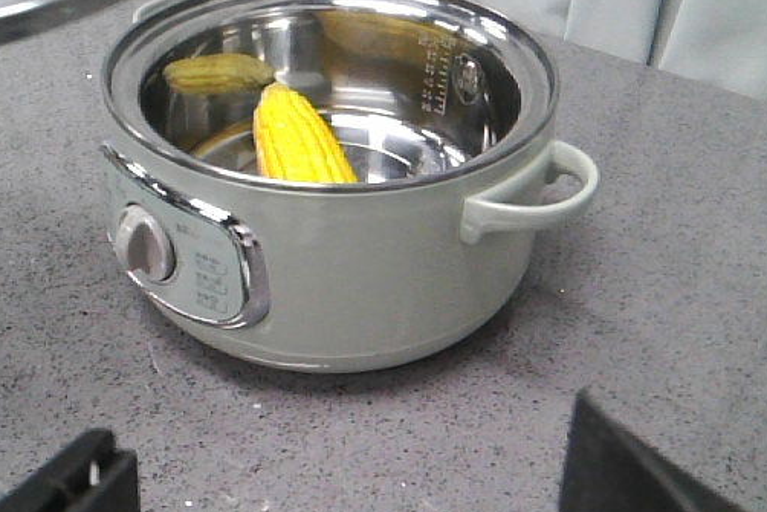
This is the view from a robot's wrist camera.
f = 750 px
(1) In the left-right direction, how far is the yellow corn seen at <300, 136> from the fingers?
Solution: 2.3 centimeters to the left
(2) What's the distance between the gripper's fingertips and the pot seen at <338, 274>?
Solution: 22.6 centimeters
